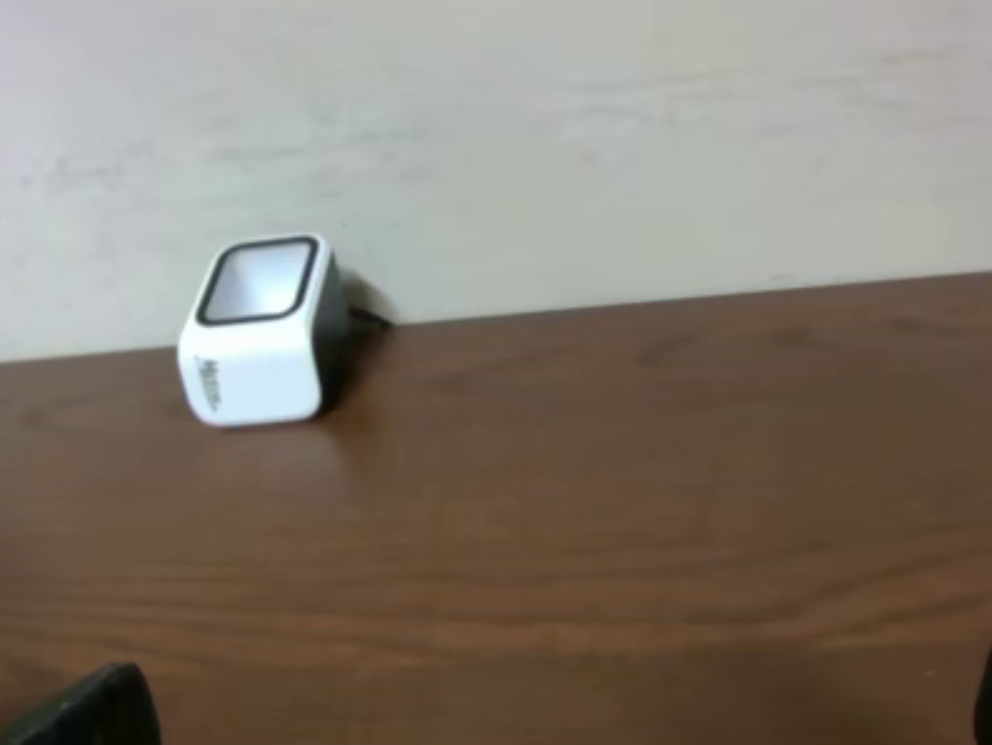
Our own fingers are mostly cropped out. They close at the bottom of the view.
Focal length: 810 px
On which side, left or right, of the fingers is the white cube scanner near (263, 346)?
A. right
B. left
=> B
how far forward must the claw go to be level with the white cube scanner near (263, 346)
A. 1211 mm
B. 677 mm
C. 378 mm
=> C
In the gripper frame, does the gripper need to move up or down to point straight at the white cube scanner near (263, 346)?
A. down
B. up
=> A
